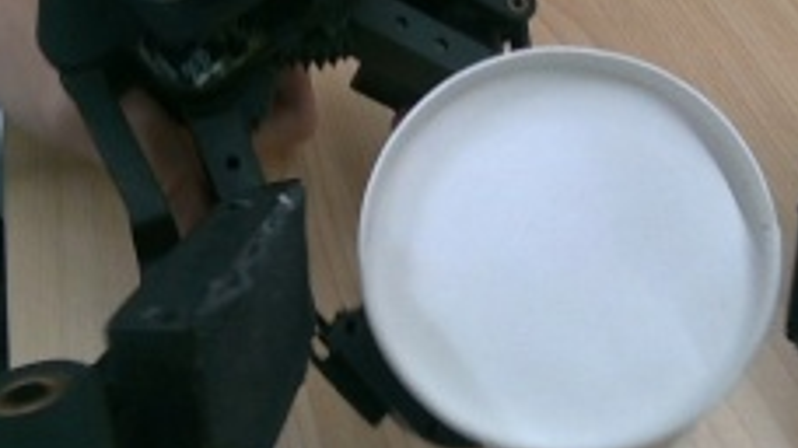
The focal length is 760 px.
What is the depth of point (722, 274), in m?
0.117
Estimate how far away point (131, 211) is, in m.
0.148
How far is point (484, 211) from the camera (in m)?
0.129
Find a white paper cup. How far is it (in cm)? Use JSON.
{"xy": [572, 236], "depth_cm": 12.7}
